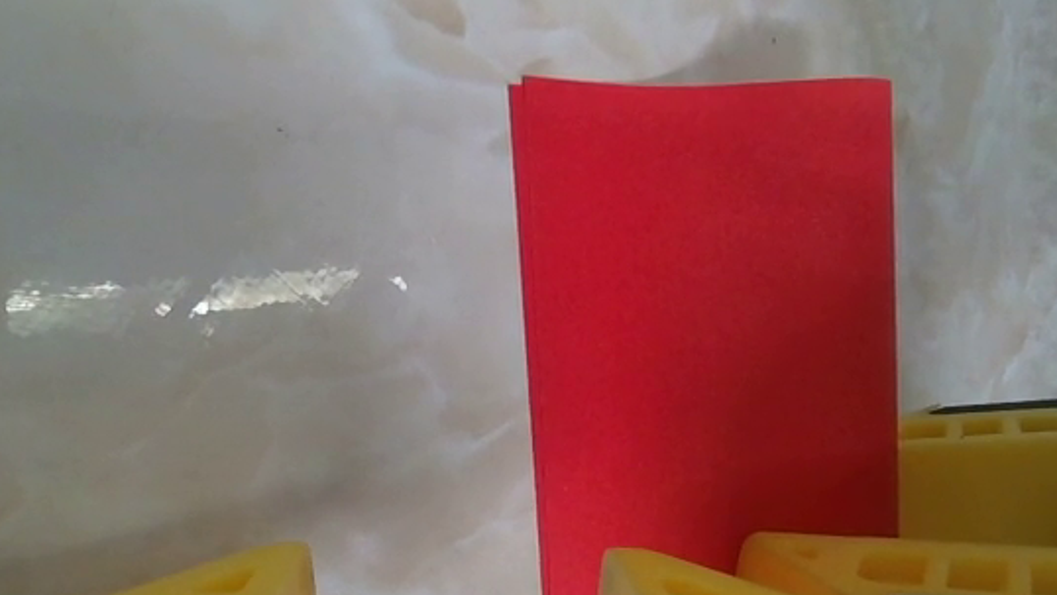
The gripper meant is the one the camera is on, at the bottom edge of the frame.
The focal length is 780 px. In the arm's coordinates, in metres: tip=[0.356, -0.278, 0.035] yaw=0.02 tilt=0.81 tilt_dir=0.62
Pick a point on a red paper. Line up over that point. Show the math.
Red paper: at (708, 226)
Going straight down, the gripper lands at: (369, 541)
Error right in the image ≈ 0.073 m
Error up in the image ≈ 0.047 m
Image right, in the arm's axes = (cos(yaw), sin(yaw)) = (cos(0.02), sin(0.02)) = (1.000, 0.020)
Image up, in the arm's axes = (-sin(yaw), cos(yaw)) = (-0.020, 1.000)
Move = error right · image right + error up · image up = 0.073 · (1.000, 0.020) + 0.047 · (-0.020, 1.000) = (0.072, 0.048) m
Goal = tip + move = (0.356, -0.278) + (0.072, 0.048) = (0.428, -0.230) m
Distance to move = √(0.072² + 0.048²) = 0.087 m
Lined up before moving (within 0.02 m)? 0.087 ≥ 0.02, so no
